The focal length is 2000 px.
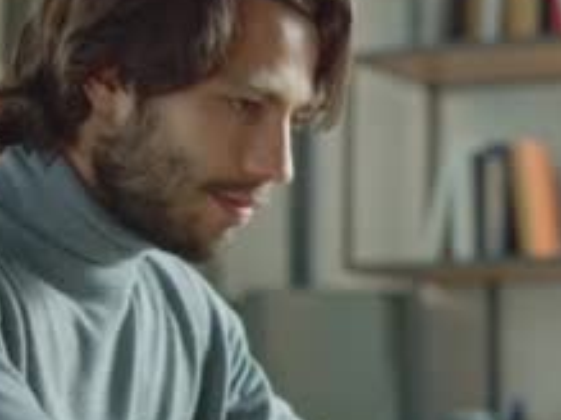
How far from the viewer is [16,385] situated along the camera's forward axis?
4.42ft

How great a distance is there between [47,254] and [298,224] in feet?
7.24

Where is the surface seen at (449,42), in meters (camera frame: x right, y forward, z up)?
(0.29, 3.48, 0.29)

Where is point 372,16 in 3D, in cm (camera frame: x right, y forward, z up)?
(18, 380, 37)

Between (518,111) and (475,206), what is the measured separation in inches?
11.2

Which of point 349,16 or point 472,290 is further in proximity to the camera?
point 472,290

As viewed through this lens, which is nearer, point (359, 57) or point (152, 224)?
point (152, 224)

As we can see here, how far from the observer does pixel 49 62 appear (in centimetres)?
171

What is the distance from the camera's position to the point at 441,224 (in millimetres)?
3528

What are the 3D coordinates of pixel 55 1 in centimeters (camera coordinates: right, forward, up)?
(-19, 171, 18)

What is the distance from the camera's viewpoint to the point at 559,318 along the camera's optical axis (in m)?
3.63

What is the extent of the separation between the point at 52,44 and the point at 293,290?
71.9 inches

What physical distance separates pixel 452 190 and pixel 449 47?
27 centimetres

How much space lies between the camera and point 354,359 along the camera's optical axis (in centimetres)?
350

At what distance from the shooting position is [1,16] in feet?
12.7

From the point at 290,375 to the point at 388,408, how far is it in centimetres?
21

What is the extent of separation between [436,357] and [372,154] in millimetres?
406

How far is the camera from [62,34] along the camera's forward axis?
1685 millimetres

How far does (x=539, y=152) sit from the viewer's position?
11.5 ft

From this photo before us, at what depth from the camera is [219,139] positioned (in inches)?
63.3
